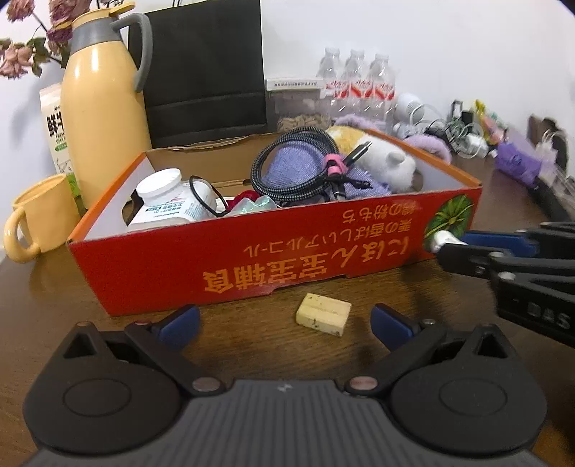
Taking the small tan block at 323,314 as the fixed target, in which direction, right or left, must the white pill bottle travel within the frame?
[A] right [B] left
[A] right
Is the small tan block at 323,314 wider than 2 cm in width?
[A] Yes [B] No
[A] Yes
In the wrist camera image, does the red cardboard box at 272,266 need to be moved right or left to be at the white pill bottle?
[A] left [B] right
[A] left
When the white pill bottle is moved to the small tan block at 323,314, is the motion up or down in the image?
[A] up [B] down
[B] down
